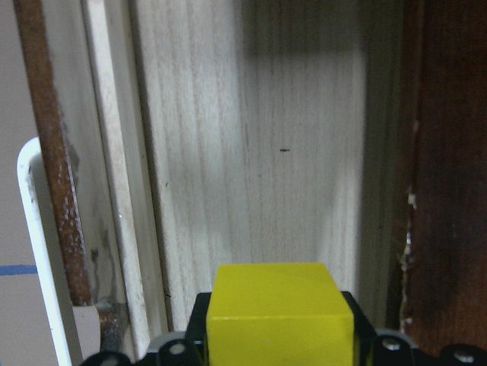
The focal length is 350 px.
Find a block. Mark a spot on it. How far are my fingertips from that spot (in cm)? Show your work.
Where the fingertips would meet: pixel (272, 311), depth ≈ 16.0 cm
Block: pixel (278, 314), depth ≈ 12.0 cm
Forward = object depth - fingertip depth = 12.0 - 16.0 = -4.0 cm
Right of the fingertips ≈ -0.1 cm
Down from the fingertips ≈ -1.3 cm
Total distance = sqrt(forward^2 + right^2 + down^2) = sqrt((-4.0)^2 + (-0.1)^2 + (-1.3)^2) = 4.2 cm
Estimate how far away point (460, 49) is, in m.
0.107
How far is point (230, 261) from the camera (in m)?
0.214
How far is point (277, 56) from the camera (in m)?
0.187
